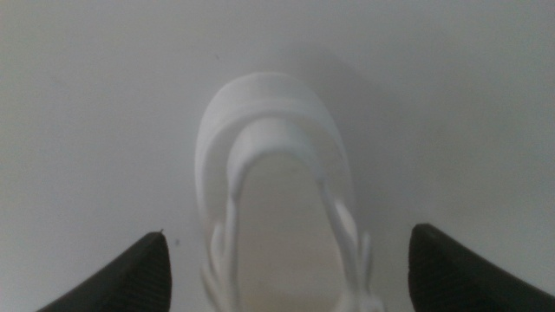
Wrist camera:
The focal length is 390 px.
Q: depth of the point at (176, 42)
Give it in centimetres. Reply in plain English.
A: The distance from the camera to the point at (176, 42) is 13.4 centimetres.
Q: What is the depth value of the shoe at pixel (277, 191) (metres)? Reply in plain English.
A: The shoe at pixel (277, 191) is at a depth of 0.137 metres.
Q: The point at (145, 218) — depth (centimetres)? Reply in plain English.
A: Relative to the camera, the point at (145, 218) sits at a depth of 14.2 centimetres.
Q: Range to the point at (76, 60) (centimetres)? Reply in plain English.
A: From the viewpoint of this photo, the point at (76, 60) is 13.2 centimetres away.
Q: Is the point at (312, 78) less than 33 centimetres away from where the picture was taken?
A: Yes
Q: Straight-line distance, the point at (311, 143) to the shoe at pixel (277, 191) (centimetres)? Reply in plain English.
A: Between the point at (311, 143) and the shoe at pixel (277, 191), the distance is 2.1 centimetres.
